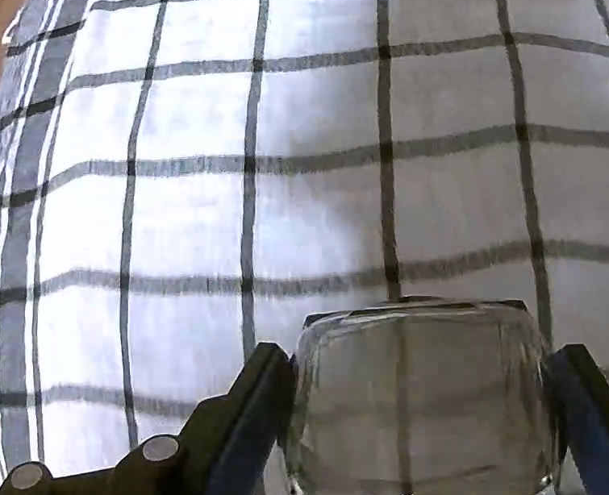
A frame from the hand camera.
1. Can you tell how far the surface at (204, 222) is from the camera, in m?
0.214 m
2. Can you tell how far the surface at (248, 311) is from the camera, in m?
0.202 m
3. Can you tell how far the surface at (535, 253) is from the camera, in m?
0.184 m
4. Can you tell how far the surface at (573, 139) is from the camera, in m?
0.190 m
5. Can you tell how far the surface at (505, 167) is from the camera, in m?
0.194 m
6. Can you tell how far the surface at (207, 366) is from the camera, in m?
0.201 m
